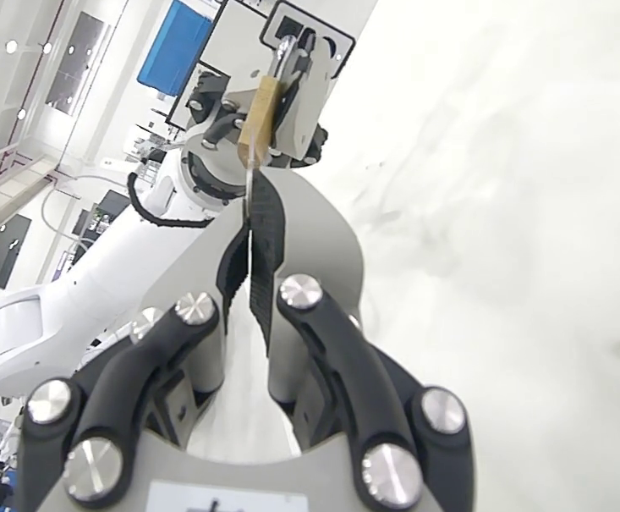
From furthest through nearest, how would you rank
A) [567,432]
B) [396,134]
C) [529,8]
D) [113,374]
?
[396,134] > [529,8] > [567,432] > [113,374]

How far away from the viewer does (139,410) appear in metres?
0.069

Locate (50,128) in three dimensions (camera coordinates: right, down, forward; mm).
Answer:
(-3499, -1736, 4903)

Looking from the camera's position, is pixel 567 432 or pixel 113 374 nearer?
pixel 113 374

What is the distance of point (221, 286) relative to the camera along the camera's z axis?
95 millimetres

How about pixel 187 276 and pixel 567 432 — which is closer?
pixel 187 276

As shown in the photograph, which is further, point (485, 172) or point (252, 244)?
point (485, 172)

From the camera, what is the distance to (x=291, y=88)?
0.174 meters

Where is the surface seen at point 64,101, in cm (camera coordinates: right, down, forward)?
(-327.6, -210.5, 486.0)

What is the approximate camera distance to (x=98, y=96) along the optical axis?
16.258 ft

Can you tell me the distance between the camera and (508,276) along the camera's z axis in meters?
0.235

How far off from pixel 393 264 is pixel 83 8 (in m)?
6.194

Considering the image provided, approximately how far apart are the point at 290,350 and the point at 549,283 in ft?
0.566

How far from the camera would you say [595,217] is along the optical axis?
0.204 m

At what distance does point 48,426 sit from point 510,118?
0.951 ft

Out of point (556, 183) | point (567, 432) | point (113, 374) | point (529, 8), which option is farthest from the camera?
point (529, 8)

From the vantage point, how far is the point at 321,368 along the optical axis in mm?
80

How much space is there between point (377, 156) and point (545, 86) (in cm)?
16.1

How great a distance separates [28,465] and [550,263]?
22.6 centimetres

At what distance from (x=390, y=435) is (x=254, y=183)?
0.074 m

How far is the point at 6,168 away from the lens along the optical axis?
15.840 feet

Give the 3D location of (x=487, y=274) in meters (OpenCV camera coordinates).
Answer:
(0.100, 0.009, 0.248)

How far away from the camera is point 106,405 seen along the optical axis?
66mm
